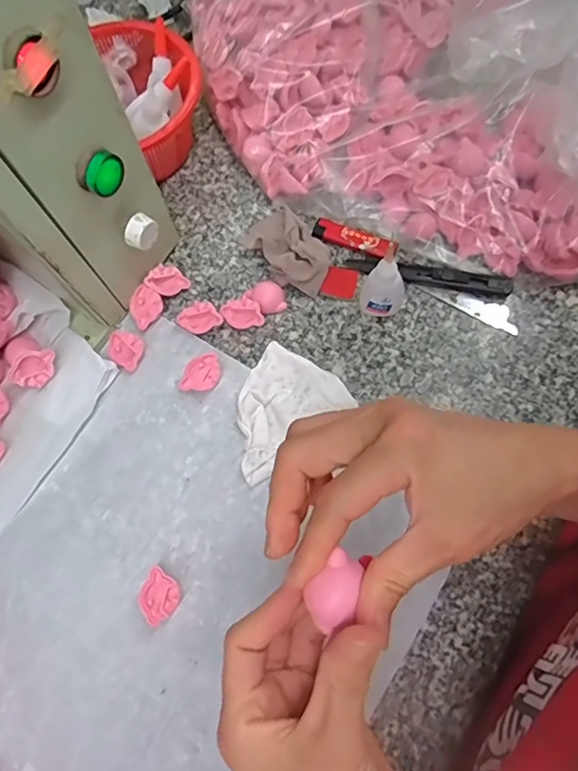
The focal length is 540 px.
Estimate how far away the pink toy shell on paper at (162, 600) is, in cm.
38.8
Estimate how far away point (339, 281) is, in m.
0.463
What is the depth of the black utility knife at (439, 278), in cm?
45.8
